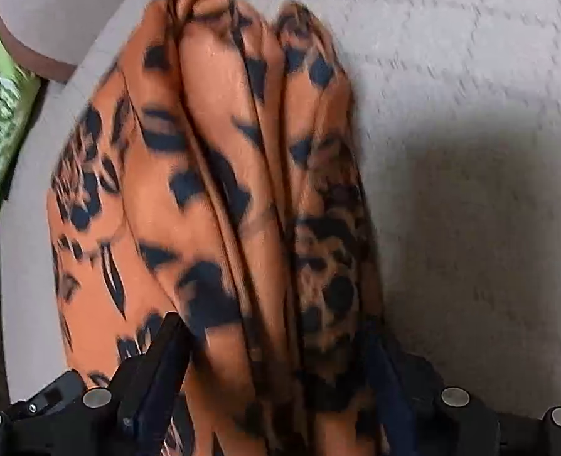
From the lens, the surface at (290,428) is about 10.5 cm away.
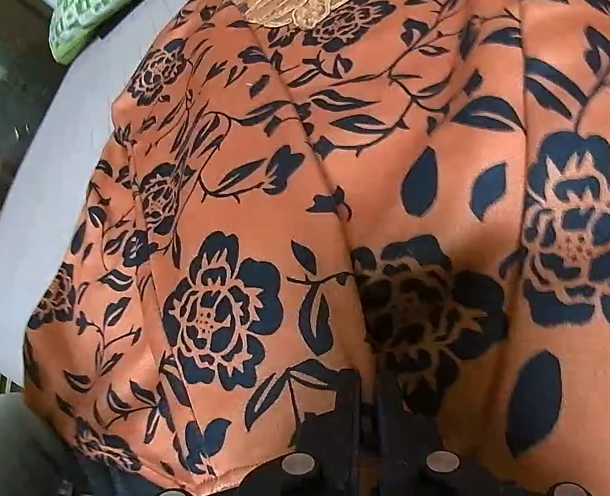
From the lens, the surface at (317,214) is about 17.0 cm away.
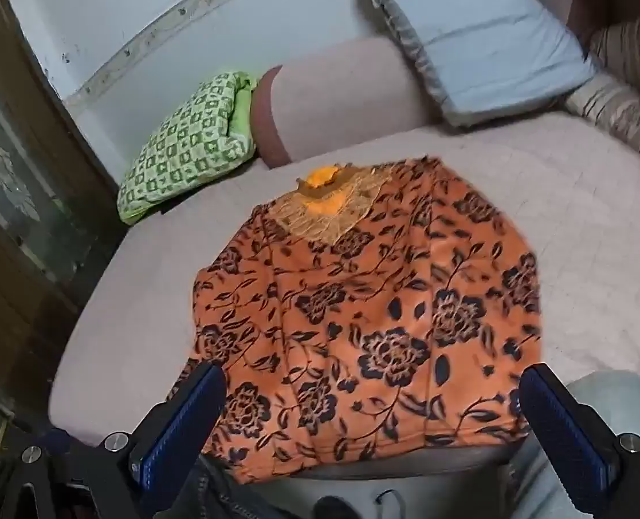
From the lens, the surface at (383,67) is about 76.0 cm away.
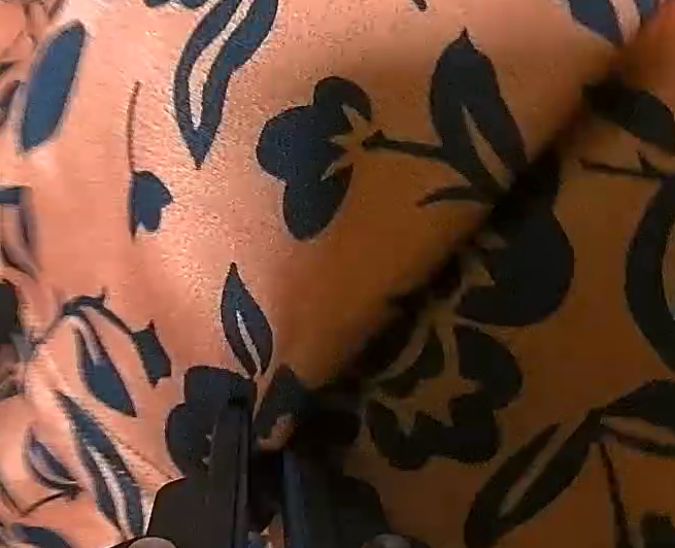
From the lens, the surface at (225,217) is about 12.0 cm away.
